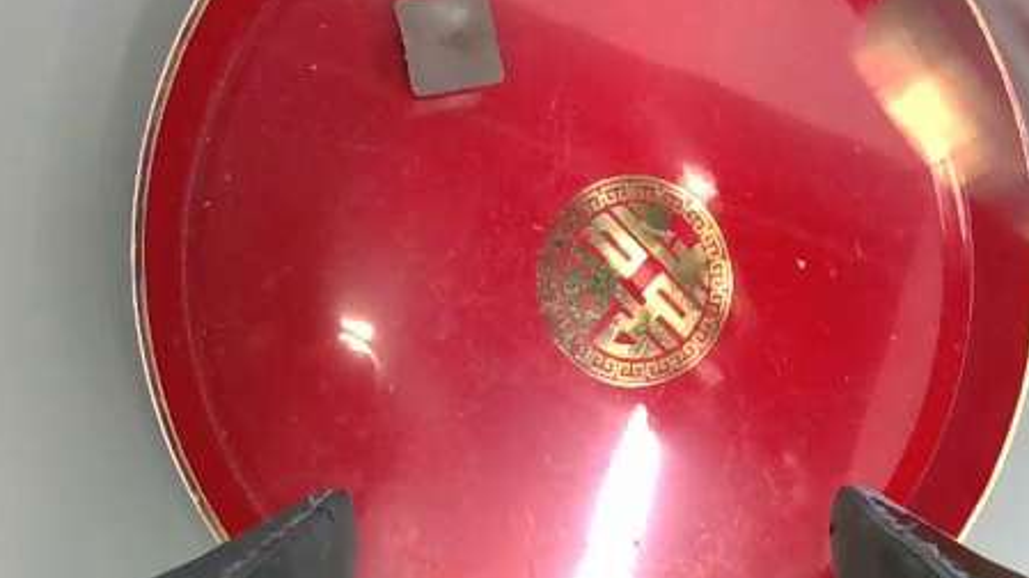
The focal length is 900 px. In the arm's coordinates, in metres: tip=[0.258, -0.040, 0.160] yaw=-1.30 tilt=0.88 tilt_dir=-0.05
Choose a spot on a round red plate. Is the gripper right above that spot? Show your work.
Round red plate: at (590, 313)
Spot straight below the gripper: (437, 438)
Error right in the picture ~ 0.051 m
Error up in the picture ~ 0.040 m
Picture right, in the arm's axes = (cos(yaw), sin(yaw)) = (cos(-1.30), sin(-1.30)) = (0.267, -0.964)
Picture up, in the arm's axes = (-sin(yaw), cos(yaw)) = (0.964, 0.267)
Move = error right * picture right + error up * picture up = 0.051 * (0.267, -0.964) + 0.040 * (0.964, 0.267) = (0.052, -0.038) m
Target = tip + move = (0.258, -0.040) + (0.052, -0.038) = (0.310, -0.078) m
Length of the move = sqrt(0.052**2 + (-0.038)**2) = 0.064 m
Lined up (within 0.02 m)? 0.064 >= 0.02, so no
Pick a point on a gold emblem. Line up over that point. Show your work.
Gold emblem: at (635, 285)
Spot straight below the gripper: (437, 438)
Error right in the picture ~ 0.067 m
Error up in the picture ~ 0.050 m
Picture right, in the arm's axes = (cos(yaw), sin(yaw)) = (cos(-1.30), sin(-1.30)) = (0.267, -0.964)
Picture up, in the arm's axes = (-sin(yaw), cos(yaw)) = (0.964, 0.267)
Move = error right * picture right + error up * picture up = 0.067 * (0.267, -0.964) + 0.050 * (0.964, 0.267) = (0.066, -0.051) m
Target = tip + move = (0.258, -0.040) + (0.066, -0.051) = (0.324, -0.091) m
Length of the move = sqrt(0.066**2 + (-0.051)**2) = 0.083 m
Lined up to begin with (within 0.02 m)? 0.083 >= 0.02, so no
